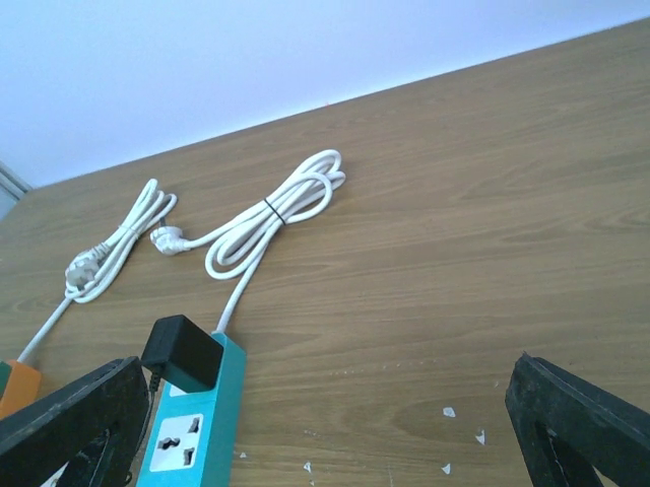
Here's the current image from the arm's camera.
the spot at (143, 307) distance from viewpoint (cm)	41.3
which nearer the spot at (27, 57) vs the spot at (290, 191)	spot at (290, 191)
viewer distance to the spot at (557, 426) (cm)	7.7
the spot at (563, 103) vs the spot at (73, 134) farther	spot at (73, 134)
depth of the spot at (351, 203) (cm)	40.8
